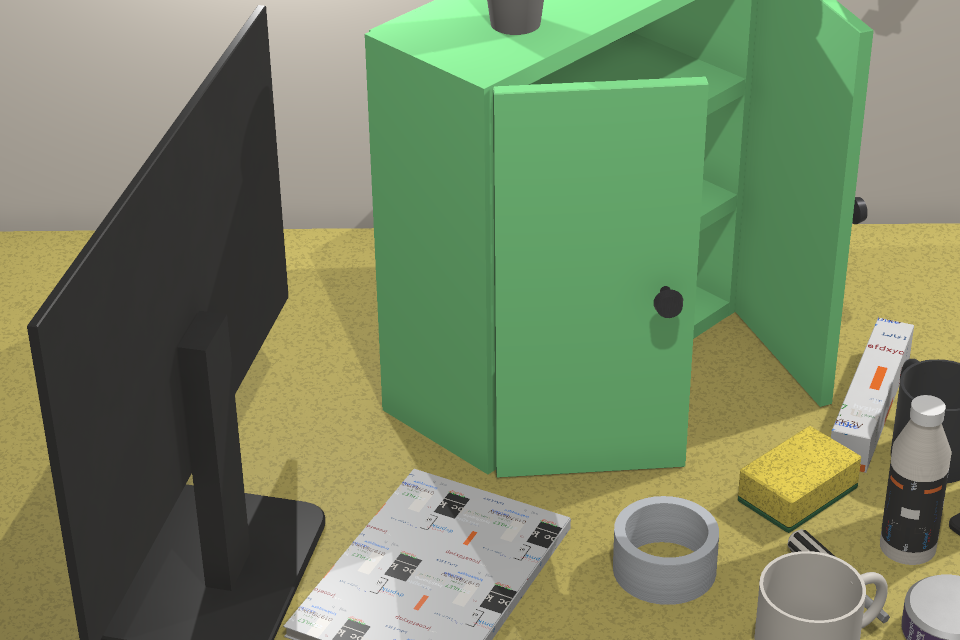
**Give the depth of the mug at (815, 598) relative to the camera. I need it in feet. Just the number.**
5.9

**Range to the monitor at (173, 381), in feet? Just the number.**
5.6

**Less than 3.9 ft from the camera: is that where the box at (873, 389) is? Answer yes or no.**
no

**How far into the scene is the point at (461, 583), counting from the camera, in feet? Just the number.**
6.1

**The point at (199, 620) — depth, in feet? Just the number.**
6.0

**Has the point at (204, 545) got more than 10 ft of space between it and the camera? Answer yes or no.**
no

